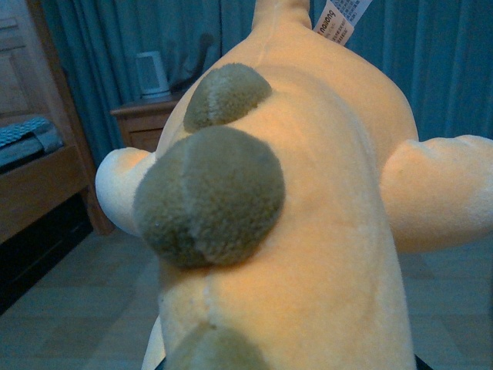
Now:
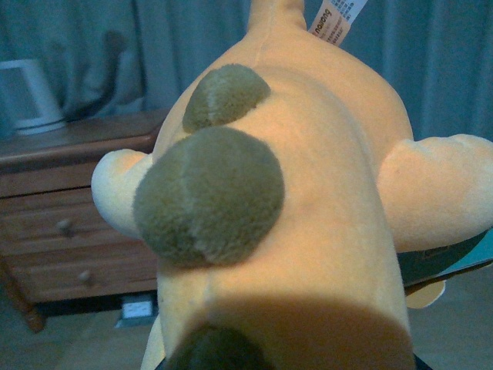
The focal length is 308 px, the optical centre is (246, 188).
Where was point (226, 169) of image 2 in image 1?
moved
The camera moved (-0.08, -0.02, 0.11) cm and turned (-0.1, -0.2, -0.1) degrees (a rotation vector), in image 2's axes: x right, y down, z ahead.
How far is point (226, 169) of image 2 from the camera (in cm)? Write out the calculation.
Same point in image 1: it moved, so can't triangulate
Estimated depth ≈ 6.1 cm
